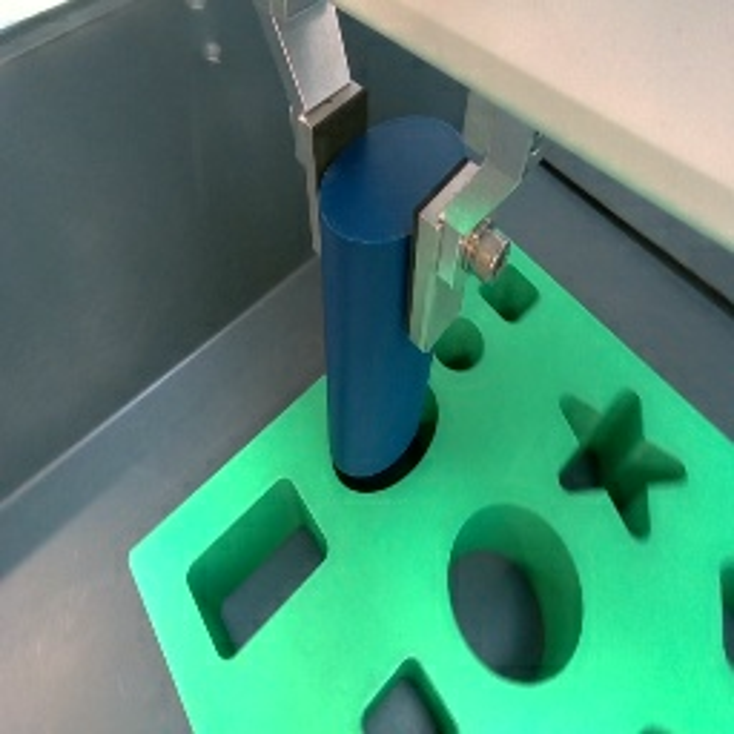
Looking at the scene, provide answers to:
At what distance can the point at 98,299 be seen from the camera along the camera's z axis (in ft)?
0.80

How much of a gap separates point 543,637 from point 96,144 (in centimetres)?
28.1

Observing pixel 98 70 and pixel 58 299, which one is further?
pixel 58 299

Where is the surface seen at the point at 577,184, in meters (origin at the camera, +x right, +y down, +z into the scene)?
(0.168, -0.105, 0.340)

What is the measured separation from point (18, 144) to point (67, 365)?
0.09 metres

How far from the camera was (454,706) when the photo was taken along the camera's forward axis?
16.0 cm

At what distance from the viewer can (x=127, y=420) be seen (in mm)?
273

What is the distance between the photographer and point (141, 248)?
9.79 inches

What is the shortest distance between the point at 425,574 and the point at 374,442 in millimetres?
46

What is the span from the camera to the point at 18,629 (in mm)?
223

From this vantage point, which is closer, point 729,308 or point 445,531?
point 445,531

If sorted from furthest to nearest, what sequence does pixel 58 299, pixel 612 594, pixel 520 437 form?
pixel 58 299
pixel 520 437
pixel 612 594

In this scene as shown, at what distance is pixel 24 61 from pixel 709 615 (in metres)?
0.33

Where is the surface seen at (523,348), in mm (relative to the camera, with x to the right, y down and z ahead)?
(83, -7, 226)

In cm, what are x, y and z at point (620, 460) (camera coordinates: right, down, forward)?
(13.1, 3.5, 22.2)

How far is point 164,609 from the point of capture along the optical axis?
17.8 centimetres

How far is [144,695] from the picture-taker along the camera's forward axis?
0.21 meters

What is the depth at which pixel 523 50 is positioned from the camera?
7.0 centimetres

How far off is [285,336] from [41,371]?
0.447ft

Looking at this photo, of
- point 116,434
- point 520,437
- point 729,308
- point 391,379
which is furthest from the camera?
point 729,308

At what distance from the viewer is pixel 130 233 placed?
0.24m

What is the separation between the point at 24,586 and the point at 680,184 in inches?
11.71

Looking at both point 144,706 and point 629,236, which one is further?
point 629,236
